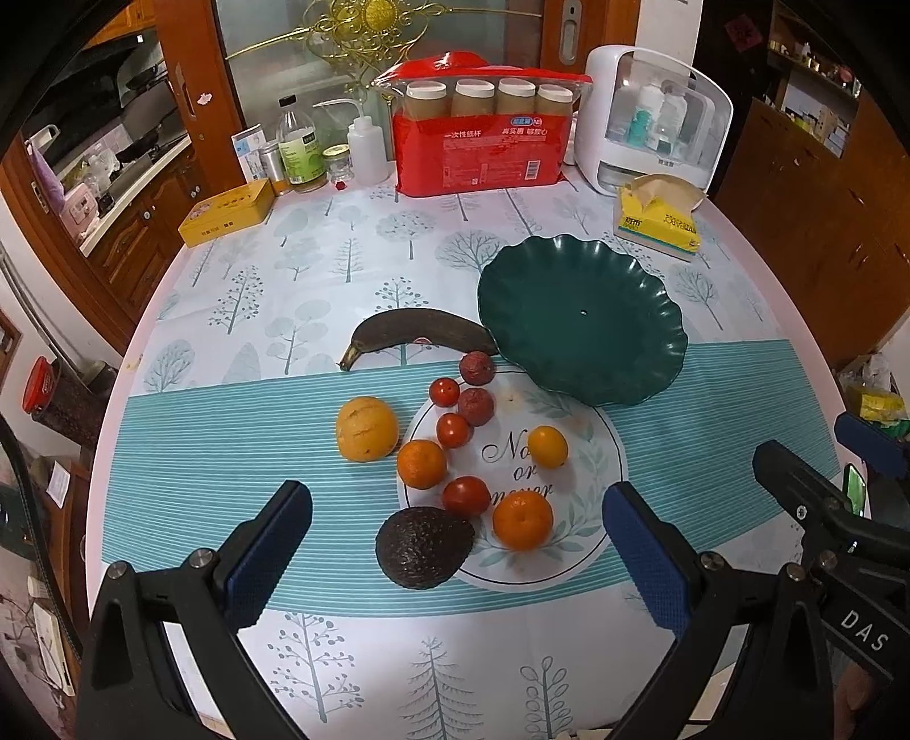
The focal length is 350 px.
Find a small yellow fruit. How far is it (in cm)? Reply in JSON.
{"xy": [364, 425], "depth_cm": 25.8}
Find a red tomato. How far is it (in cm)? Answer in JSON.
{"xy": [466, 497], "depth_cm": 25.5}
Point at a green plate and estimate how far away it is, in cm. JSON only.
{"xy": [570, 309], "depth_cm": 37.0}
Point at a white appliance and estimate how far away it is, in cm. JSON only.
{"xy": [652, 116], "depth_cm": 40.9}
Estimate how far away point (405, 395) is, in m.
0.33
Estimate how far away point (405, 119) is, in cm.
37.2
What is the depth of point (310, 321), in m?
0.38
